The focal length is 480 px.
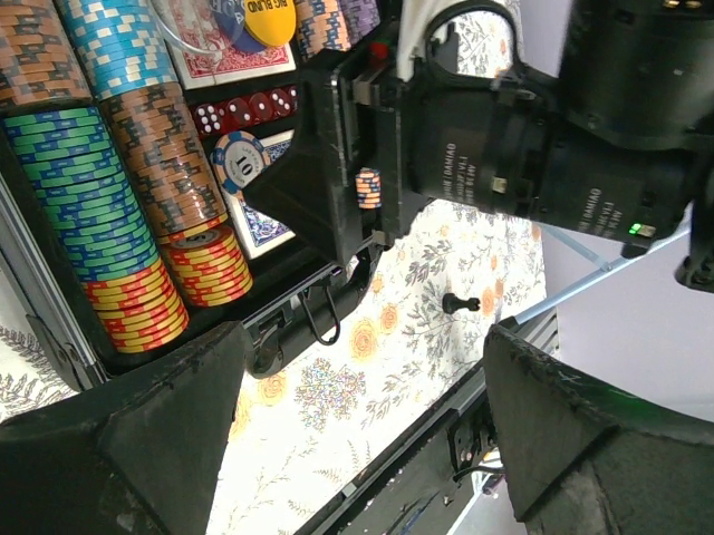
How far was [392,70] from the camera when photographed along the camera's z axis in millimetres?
183

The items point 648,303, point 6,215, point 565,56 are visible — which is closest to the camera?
point 565,56

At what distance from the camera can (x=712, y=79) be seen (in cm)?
13.2

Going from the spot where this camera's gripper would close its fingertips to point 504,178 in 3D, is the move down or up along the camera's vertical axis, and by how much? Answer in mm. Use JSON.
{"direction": "up", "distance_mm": 56}

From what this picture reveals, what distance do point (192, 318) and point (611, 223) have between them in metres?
0.199

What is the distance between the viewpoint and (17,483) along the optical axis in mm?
54

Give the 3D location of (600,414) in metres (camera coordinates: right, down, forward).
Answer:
(0.040, 0.024, 0.076)

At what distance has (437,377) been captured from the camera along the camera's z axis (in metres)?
0.520

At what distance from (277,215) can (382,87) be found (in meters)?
0.108

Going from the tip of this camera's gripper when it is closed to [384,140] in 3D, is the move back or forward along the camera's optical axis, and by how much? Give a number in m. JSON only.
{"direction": "forward", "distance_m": 0.048}

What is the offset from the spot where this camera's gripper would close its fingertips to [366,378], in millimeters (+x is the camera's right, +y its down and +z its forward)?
(8, 77, 273)

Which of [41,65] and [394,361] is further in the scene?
[394,361]

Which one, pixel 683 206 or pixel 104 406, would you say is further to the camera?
pixel 683 206

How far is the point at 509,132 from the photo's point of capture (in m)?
0.187

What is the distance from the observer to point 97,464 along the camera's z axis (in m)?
0.070

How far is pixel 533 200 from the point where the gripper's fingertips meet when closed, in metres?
0.097

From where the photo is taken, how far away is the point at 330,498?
15.15 inches

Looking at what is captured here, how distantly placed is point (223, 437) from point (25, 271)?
0.405 feet

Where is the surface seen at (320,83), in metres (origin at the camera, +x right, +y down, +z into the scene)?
(-0.013, -0.066, 0.173)

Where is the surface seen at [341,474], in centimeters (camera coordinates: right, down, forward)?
(-1.2, 17.2, 39.6)

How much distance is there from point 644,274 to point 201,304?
0.725 meters

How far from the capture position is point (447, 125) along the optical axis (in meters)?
0.197

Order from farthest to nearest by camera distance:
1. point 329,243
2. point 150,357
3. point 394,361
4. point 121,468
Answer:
point 394,361 > point 329,243 > point 150,357 > point 121,468

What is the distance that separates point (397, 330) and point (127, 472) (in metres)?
0.390

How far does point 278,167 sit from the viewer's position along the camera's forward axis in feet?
0.775

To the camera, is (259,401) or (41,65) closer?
(41,65)

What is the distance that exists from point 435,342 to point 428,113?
351 millimetres
